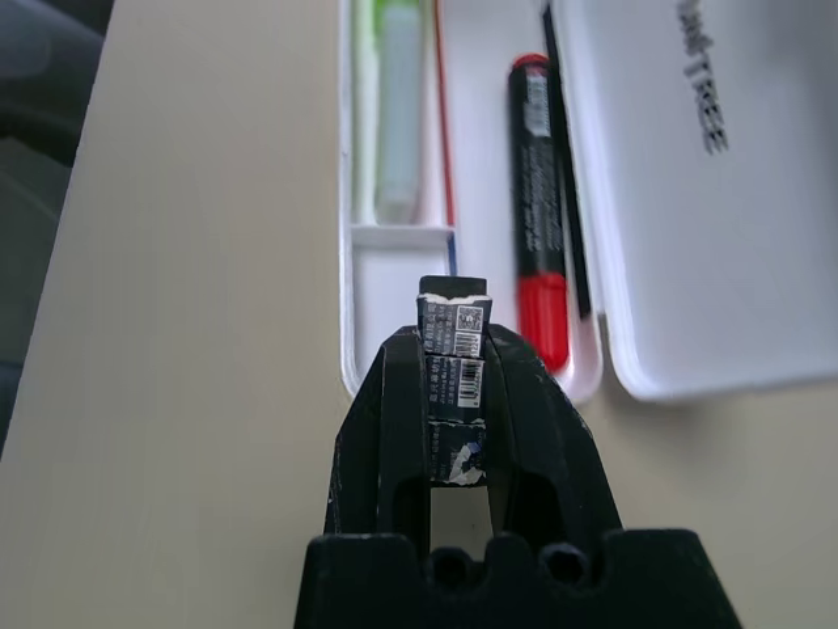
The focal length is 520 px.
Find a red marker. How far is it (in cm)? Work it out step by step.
Pixel: (537, 180)
Endpoints: (514, 214), (560, 212)
Apparent size = √((560 − 514)² + (214 − 212)²) = 46 px
Real size ≈ 1.6 cm
Depth = focal length × real size / apparent size = 520 × 1.6 / 46 = 18.1 cm
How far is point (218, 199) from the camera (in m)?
0.18
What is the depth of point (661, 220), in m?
0.16
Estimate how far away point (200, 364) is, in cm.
16.5
